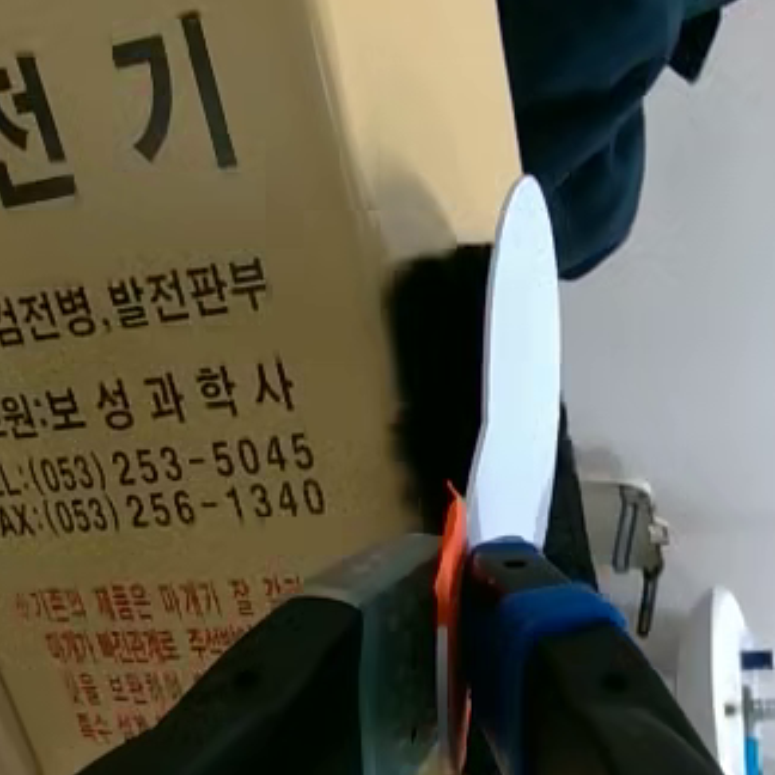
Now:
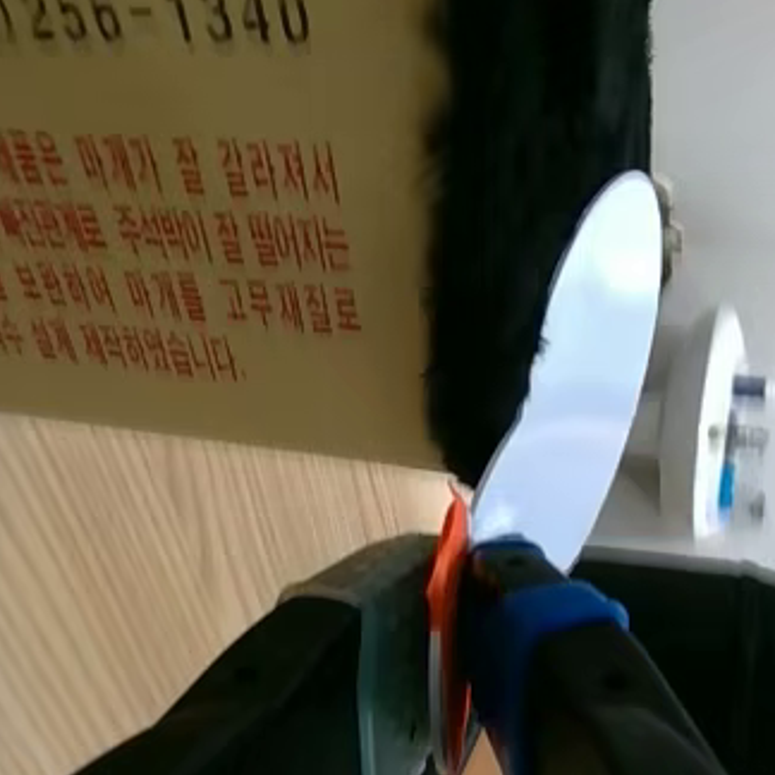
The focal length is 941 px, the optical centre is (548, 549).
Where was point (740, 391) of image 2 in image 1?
[748, 665]
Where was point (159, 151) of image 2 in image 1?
[220, 590]
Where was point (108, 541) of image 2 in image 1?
out of view
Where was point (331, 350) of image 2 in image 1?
hidden
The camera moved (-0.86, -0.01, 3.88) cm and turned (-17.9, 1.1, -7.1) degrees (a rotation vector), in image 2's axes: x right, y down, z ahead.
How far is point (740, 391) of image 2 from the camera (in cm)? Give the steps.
Match in image 1: (748, 665)
Lens distortion: small
Without the rotation = (748, 665) rotated by (17.9, -1.1, 7.1) degrees = (733, 392)
Disparity in x = 733 - 740 = -7 px, too small to triangulate
Depth ~ 244.8 cm
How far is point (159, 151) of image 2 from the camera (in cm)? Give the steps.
Match in image 1: (220, 590)
Lens distortion: small
Without the rotation = (220, 590) rotated by (17.9, -1.1, 7.1) degrees = (201, 244)
Disparity in y = 244 - 151 = 93 px
Pixels from centre = 244 - 549 = -305 px
Depth = (focal length * move down - pixels from centre * move ahead) / disparity = (941 * (-0.01) - (-305) * 3.88) / 93 = (-9.41 - (-1183.4)) / 93 = 1173.99 / 93 = 12.6 cm
